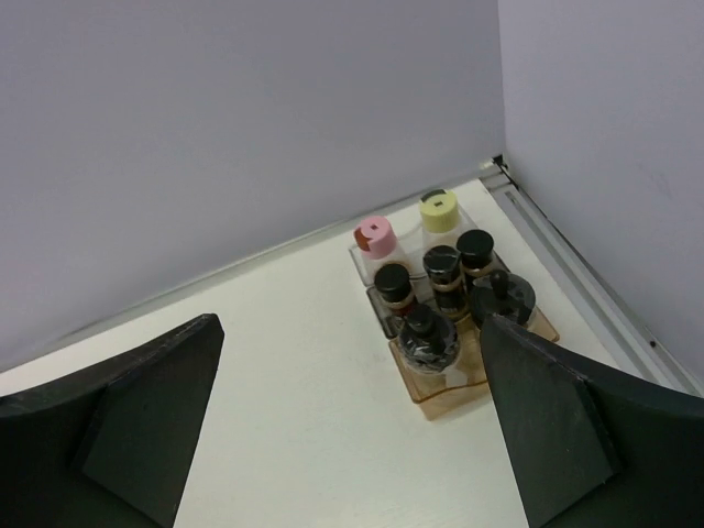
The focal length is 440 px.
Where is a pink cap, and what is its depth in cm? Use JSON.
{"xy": [375, 235], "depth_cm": 52.3}
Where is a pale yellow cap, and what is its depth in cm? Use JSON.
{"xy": [438, 204], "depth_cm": 52.3}
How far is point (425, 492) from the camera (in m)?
0.43
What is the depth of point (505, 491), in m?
0.41
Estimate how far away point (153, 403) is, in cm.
10.0
